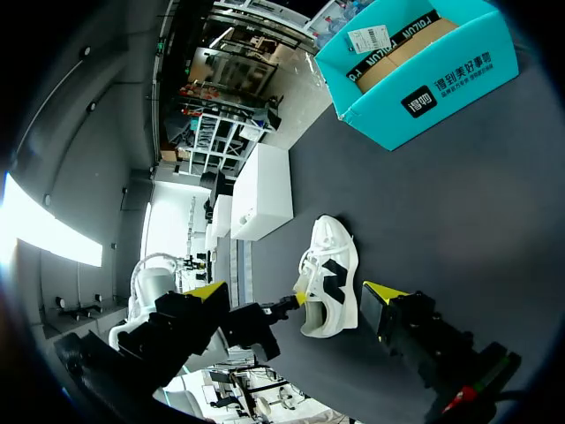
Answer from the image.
Tell me if the spot at 199,240 is nearer to the camera than 9000 mm.

yes

What depth does the camera see the spot at 404,153 at (millimetres)? Answer in a sentence.

The camera is separated from the spot at 404,153 by 312 mm.

What depth would a depth sensor at the camera report for the spot at 144,248 (millimetres)? Answer in a sentence.

Measured from the camera, the spot at 144,248 is 3380 mm away.

Range to the spot at 367,118 (millimetres)? Answer in a sentence.

The range from the camera to the spot at 367,118 is 259 mm.

how much behind the spot at 422,194 is the spot at 327,73
Measure in millimetres. Answer in a sentence.

The depth offset of the spot at 327,73 relative to the spot at 422,194 is 54 mm.

How much distance separates the camera from the spot at 199,224 (millimetres)? Answer in a sentence.

The z-distance from the camera to the spot at 199,224 is 3989 mm.

